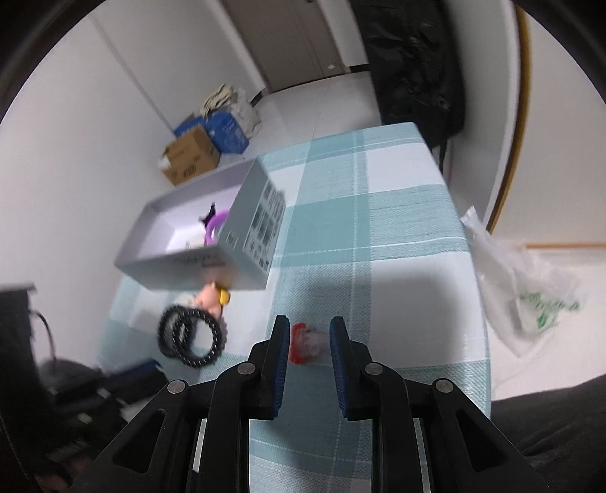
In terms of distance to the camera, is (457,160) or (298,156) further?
(457,160)

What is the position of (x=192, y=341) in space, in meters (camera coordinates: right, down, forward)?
(-0.104, 0.070, 0.182)

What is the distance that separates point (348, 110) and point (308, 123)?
26.4 cm

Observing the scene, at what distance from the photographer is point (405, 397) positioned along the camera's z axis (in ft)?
0.200

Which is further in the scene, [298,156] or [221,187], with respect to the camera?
[298,156]

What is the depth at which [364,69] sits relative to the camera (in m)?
1.659

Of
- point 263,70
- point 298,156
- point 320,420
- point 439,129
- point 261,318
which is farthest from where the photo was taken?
point 263,70

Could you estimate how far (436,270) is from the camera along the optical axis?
14.2 cm

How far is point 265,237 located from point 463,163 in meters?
0.476

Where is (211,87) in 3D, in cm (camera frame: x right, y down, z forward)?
(-76.0, -136.8, 131.7)

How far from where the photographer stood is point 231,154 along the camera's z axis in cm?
115.3

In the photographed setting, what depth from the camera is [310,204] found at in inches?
8.70

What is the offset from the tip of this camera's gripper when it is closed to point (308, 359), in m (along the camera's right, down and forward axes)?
(-0.002, 0.026, 0.013)

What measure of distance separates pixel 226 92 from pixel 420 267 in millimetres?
1500

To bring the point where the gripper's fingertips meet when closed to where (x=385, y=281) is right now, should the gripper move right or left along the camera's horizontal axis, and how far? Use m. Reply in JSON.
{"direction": "right", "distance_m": 0.051}

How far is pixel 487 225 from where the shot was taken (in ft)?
1.153

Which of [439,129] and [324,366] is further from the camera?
[439,129]

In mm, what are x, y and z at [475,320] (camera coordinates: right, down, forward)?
(103, 36, 114)

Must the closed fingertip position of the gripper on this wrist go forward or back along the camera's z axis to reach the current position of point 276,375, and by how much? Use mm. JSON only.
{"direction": "back", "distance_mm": 53}

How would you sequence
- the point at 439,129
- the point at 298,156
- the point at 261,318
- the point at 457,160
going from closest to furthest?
the point at 261,318
the point at 298,156
the point at 439,129
the point at 457,160

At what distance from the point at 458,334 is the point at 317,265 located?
11.3 centimetres

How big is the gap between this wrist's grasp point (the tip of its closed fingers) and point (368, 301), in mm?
45

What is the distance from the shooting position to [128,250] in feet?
0.717

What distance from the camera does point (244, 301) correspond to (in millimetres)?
186

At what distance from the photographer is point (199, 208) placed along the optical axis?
0.248 meters

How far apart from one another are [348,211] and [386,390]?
0.159 metres

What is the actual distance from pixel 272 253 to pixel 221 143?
1.219 meters
